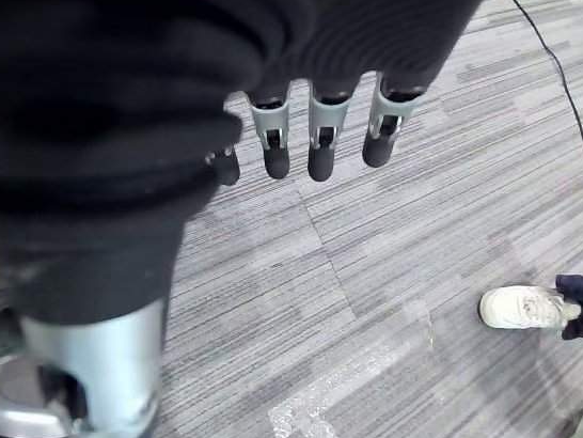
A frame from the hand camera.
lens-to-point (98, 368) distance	6.5 centimetres
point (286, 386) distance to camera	57.8 centimetres
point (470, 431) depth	67.9 centimetres
